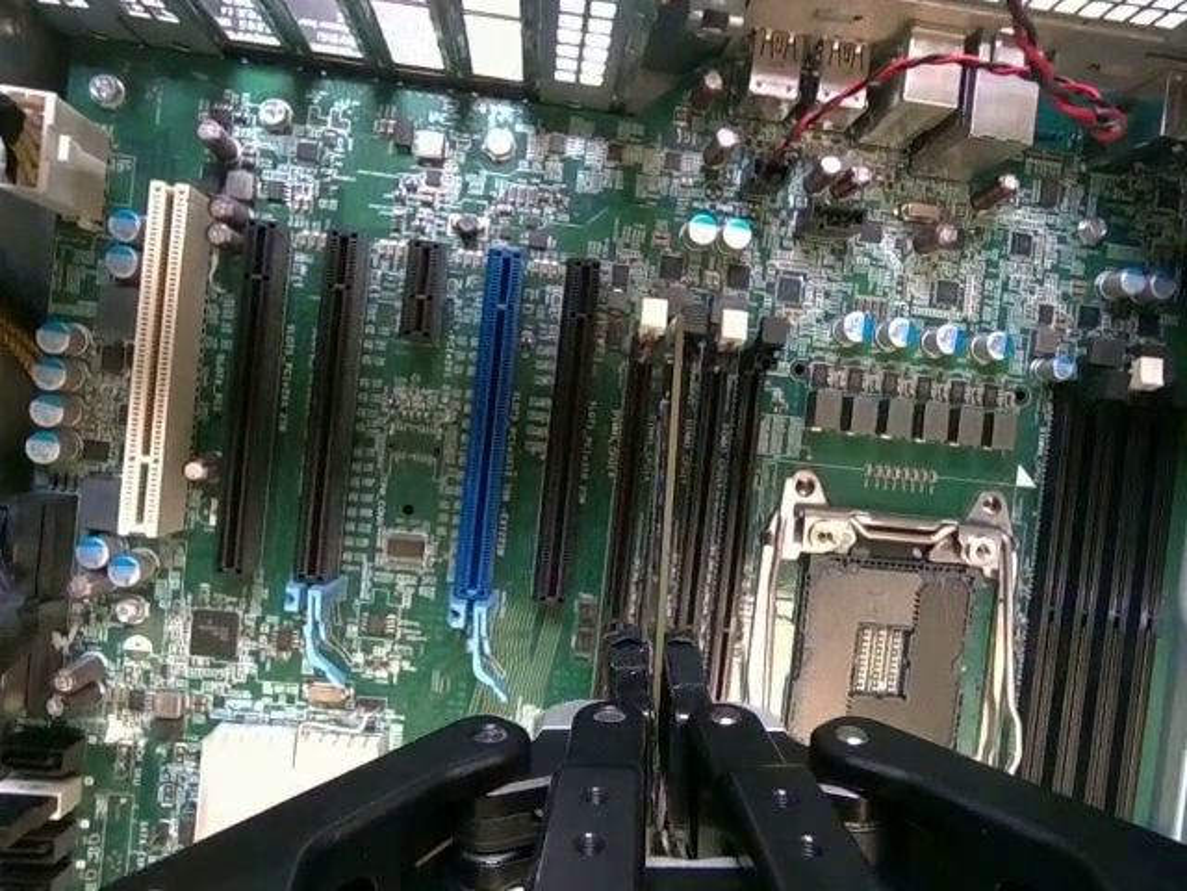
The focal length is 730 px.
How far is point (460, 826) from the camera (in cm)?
9.7
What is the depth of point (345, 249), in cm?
18.4
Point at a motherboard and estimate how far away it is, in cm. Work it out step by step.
Pixel: (451, 388)
Endpoints: (39, 466), (1038, 492)
Size in the image = √((1038 - 39)² + (492 - 466)²) = 999 px
Physical size ≈ 27.3 cm
Depth = focal length × physical size / size in the image = 730 × 27.3 / 999 = 19.9 cm
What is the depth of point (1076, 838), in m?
0.079
